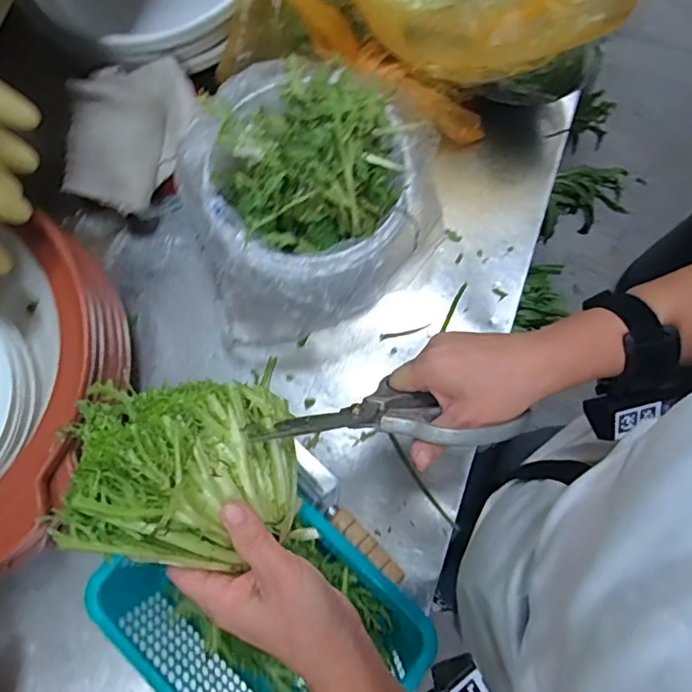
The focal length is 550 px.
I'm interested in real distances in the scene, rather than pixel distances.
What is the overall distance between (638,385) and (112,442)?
35.4 cm

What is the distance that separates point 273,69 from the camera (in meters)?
0.559

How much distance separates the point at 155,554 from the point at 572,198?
3.162 ft

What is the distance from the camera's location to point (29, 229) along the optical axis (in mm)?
531

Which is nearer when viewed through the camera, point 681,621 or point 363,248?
point 681,621

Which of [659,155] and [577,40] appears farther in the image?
[659,155]

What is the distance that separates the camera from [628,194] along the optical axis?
154.6 centimetres

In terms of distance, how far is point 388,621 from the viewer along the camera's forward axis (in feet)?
1.893

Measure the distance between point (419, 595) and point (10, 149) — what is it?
0.577 meters

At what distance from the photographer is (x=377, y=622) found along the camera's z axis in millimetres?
575

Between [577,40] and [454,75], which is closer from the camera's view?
[577,40]

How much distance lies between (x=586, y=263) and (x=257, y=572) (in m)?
1.463

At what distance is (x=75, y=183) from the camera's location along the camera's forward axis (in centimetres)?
61.4

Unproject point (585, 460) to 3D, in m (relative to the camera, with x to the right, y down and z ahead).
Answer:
(0.194, 0.093, 0.446)

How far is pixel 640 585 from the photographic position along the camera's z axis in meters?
0.249

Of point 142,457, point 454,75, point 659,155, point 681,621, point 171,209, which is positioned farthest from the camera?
point 659,155

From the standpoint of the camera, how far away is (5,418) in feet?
1.650

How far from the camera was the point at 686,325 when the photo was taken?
14.40 inches

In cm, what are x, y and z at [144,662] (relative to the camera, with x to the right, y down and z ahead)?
(-18.9, 29.7, 51.6)

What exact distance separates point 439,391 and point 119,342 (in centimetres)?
38.4

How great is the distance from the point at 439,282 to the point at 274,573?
434 millimetres

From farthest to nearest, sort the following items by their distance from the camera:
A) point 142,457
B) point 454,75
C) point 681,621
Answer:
1. point 454,75
2. point 142,457
3. point 681,621

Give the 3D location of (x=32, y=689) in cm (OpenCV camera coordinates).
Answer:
(-33.7, 36.9, 59.2)
